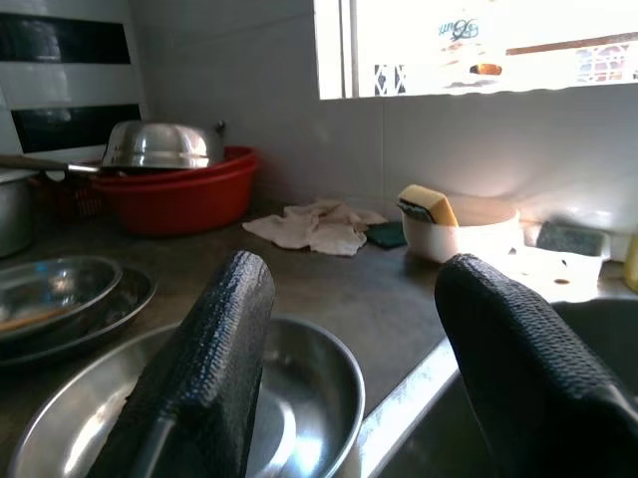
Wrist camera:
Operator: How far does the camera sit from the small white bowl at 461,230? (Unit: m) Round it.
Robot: 0.43 meters.
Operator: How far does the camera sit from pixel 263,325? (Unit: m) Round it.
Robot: 0.09 meters.
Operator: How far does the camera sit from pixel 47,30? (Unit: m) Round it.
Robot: 0.87 meters.
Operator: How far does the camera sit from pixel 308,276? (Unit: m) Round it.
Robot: 0.47 meters.
